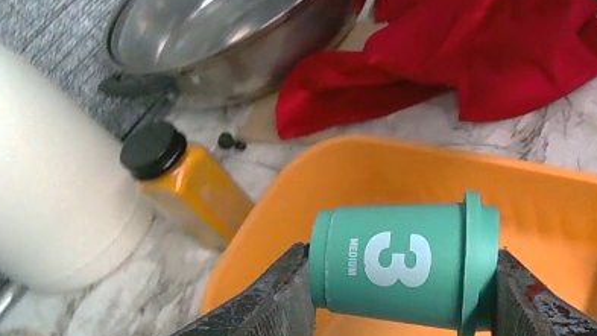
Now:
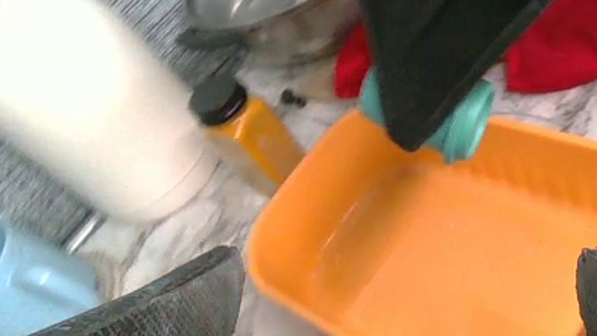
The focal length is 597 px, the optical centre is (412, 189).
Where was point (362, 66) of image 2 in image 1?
[304, 104]
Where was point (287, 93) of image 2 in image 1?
[225, 137]
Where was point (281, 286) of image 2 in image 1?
out of view
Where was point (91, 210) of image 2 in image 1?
[7, 282]
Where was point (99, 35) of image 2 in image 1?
[10, 87]
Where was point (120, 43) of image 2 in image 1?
[35, 94]
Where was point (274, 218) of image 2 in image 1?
[226, 275]
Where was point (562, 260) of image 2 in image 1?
hidden
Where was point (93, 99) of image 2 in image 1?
[6, 159]
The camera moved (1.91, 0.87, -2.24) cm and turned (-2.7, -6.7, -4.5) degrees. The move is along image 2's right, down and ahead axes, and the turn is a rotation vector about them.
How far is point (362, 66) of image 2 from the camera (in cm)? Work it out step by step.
Match in image 1: (304, 104)
Lens distortion: small
With the camera's turn undone = (304, 104) rotated by (2.7, 6.7, 4.5) degrees = (382, 71)
Shift in x = 382 - 362 = 20 px
Pixels from centre = 382 - 412 = -30 px
Depth = (focal length · move right - pixels from centre · move ahead) / shift = (597 · 1.91 - (-30) · (-2.24)) / 20 = (1140.27 - 67.2) / 20 = 1073.07 / 20 = 53.7 cm
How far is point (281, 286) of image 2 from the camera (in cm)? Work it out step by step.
Match in image 1: out of view, so can't triangulate
Estimated depth ≈ 38.4 cm
